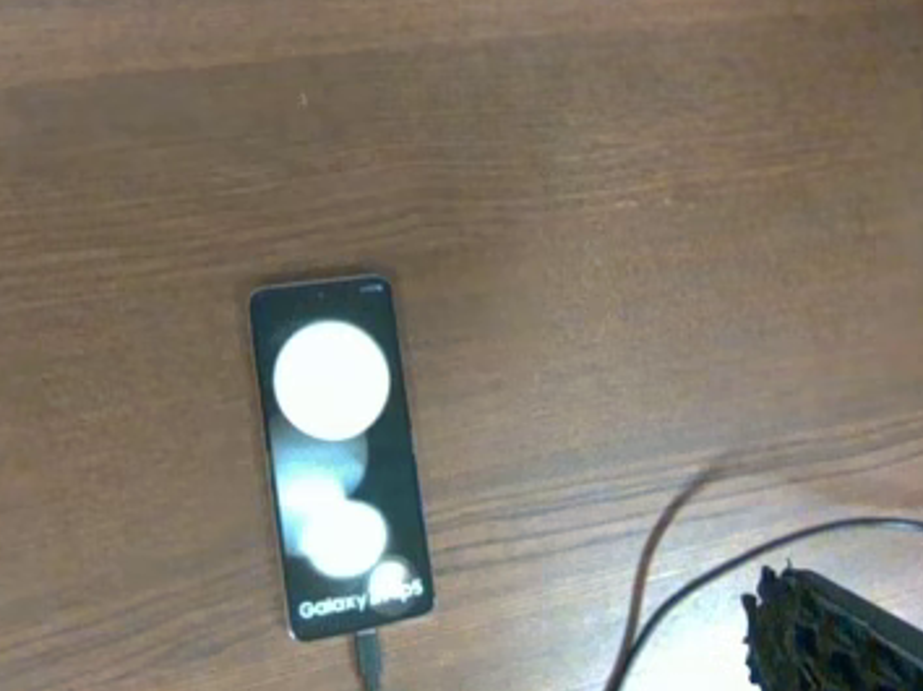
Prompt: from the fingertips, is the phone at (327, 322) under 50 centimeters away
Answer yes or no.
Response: yes

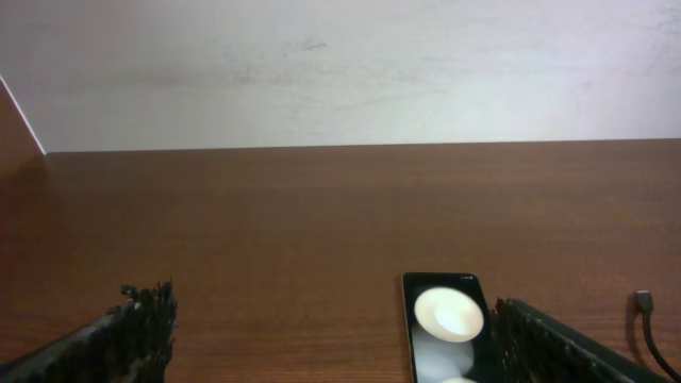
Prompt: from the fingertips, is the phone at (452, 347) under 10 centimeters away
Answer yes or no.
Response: no

